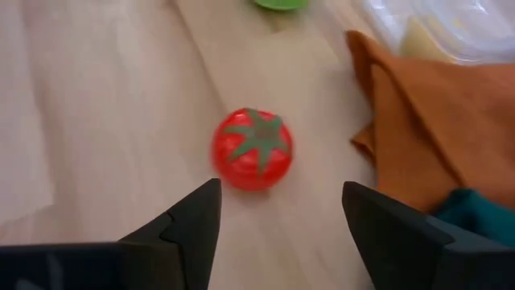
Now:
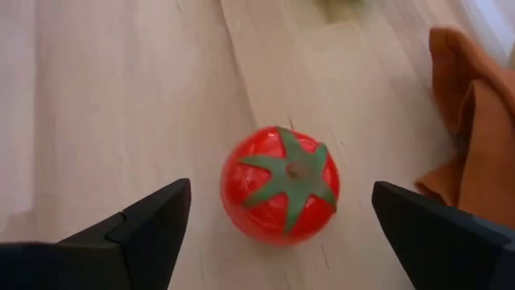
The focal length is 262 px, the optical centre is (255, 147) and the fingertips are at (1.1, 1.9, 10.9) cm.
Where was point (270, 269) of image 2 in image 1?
[255, 215]
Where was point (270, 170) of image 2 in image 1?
[243, 135]
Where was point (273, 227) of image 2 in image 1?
[251, 172]
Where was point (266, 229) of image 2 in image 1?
[247, 175]
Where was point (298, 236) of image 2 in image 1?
[270, 179]
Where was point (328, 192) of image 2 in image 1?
[285, 146]
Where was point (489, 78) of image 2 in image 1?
[380, 61]
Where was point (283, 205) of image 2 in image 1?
[256, 156]
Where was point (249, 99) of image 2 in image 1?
[218, 96]
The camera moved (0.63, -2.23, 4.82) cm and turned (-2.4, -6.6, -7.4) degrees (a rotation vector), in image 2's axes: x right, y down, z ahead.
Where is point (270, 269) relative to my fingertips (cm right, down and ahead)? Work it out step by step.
In image 1: (255, 215)
Lens distortion: small
Without the rotation = (255, 215) rotated by (2.4, 6.6, 7.4) degrees = (277, 205)
Parallax in y = 205 − 269 = -64 px
Pixels from centre = 205 − 147 = 58 px
Depth = (focal length × move down − pixels from centre × move ahead) ÷ parallax = (262 × (-2.23) − 58 × 4.82) ÷ (-64) = (-584.26 − 279.56) ÷ (-64) = -863.82 ÷ (-64) = 13.5 cm
Right of the camera = (x − centre x) × depth ÷ focal length = (270 − 255) × 13.5 ÷ 262 = 0.8 cm
Down from the camera = (y − centre y) × depth ÷ focal length = (269 − 147) × 13.5 ÷ 262 = 6.3 cm
Offset = (right, down, depth) − fingertips = (0.8, 6.3, 13.5) − (1.1, 1.9, 10.9) = (-0.3, 4.4, 2.6) cm
Between the fingers? no
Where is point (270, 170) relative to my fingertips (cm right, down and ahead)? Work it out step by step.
In image 1: (243, 135)
Lens distortion: small
Without the rotation = (243, 135) rotated by (2.4, 6.6, 7.4) degrees = (276, 124)
Parallax in y = 124 − 170 = -46 px
Pixels from centre = 124 − 147 = -23 px
Depth = (focal length × move down − pixels from centre × move ahead) ÷ parallax = (262 × (-2.23) − (-23) × 4.82) ÷ (-46) = (-584.26 − (-110.86)) ÷ (-46) = -473.4 ÷ (-46) = 10.3 cm
Right of the camera = (x − centre x) × depth ÷ focal length = (270 − 255) × 10.3 ÷ 262 = 0.6 cm
Down from the camera = (y − centre y) × depth ÷ focal length = (170 − 147) × 10.3 ÷ 262 = 0.9 cm
Offset = (right, down, depth) − fingertips = (0.6, 0.9, 10.3) − (1.1, 1.9, 10.9) = (-0.5, -1.0, -0.6) cm
Between the fingers? maybe
